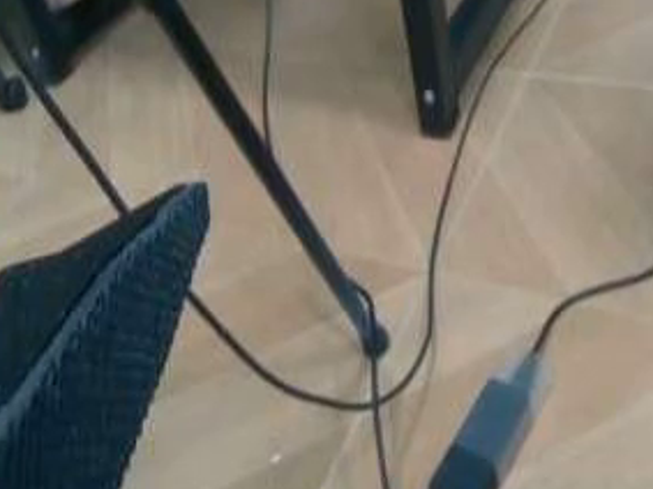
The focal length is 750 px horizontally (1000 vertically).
Next: point (x=492, y=132) or point (x=488, y=448), which is closer to the camera? Format: JSON
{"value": "point (x=488, y=448)"}

Tell me the distance from the camera to point (x=594, y=178). In m, please. No need to be exact. Format: JSON
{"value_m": 1.01}

In the actual world, point (x=446, y=204) is how far from point (x=488, y=448) (m)? No need to be exact. Format: JSON
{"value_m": 0.37}

Tell me how far into the scene point (x=446, y=204) sits, measured from the camera. In m, please. No need to be exact. Format: JSON
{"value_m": 1.07}

Does point (x=132, y=84) sit beyond the 2 meters mark from the camera? Format: JSON
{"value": false}

Length of the straight line joining point (x=132, y=84) and point (x=324, y=93) (m)? No need to be exact. Format: JSON
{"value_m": 0.43}

Along the viewing direction, how far away is point (x=448, y=102) (m)? No need to be exact. Format: JSON
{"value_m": 1.15}

